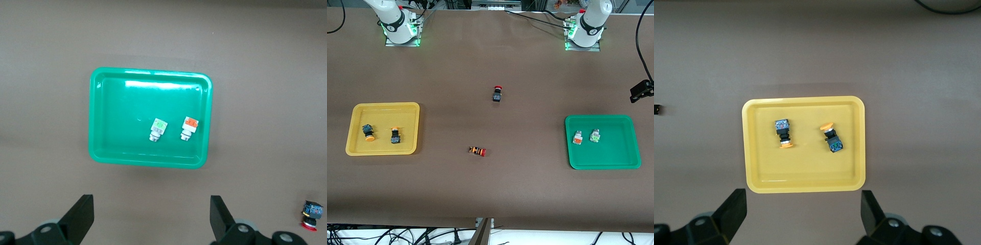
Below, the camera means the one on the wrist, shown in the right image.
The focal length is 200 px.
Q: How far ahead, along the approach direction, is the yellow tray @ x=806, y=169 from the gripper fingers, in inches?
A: 15.8 inches.
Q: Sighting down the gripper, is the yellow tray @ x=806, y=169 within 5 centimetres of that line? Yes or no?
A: No.
